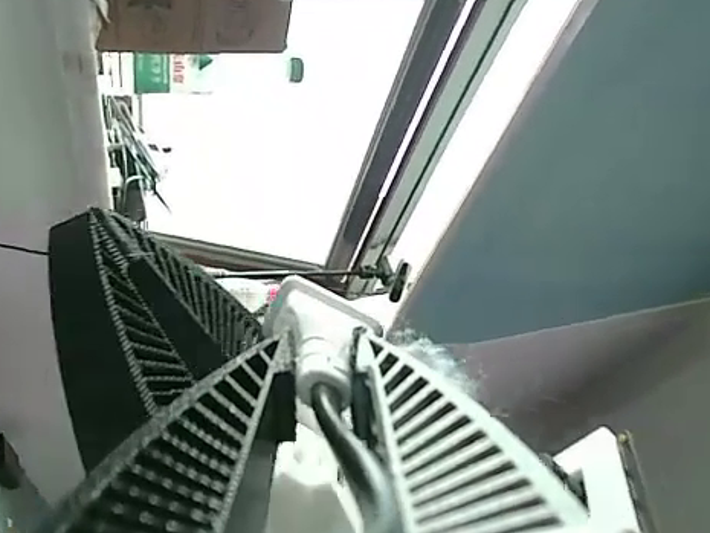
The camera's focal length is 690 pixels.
- the spot at (258, 446) camera depth: 11cm
- the spot at (205, 437) camera depth: 10cm
- the spot at (521, 483) camera depth: 9cm
